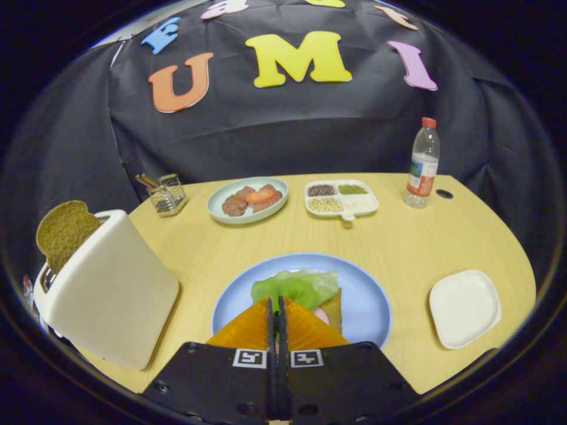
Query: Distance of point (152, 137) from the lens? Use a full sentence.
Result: The distance between the lens and point (152, 137) is 24.7 inches.
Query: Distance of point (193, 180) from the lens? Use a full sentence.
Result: The distance between the lens and point (193, 180) is 29.7 inches.
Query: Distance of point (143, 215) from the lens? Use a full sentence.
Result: The distance between the lens and point (143, 215) is 19.5 inches.
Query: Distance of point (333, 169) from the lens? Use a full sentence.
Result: The distance between the lens and point (333, 169) is 27.2 inches.
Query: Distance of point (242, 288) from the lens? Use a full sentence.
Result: The distance between the lens and point (242, 288) is 9.0 inches.
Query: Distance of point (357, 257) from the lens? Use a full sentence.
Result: The distance between the lens and point (357, 257) is 11.0 inches.
